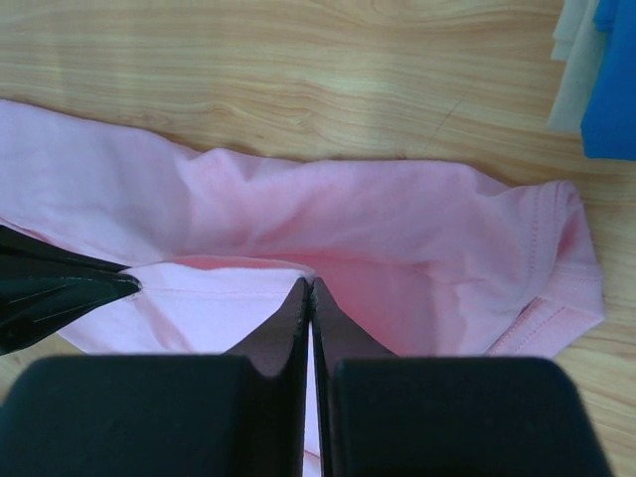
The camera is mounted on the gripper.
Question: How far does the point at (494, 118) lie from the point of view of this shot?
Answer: About 15.9 cm

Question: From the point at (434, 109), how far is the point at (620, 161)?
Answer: About 7.3 cm

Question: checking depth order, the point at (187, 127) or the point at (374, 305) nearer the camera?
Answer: The point at (374, 305)

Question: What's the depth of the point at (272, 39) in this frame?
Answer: About 19.7 cm

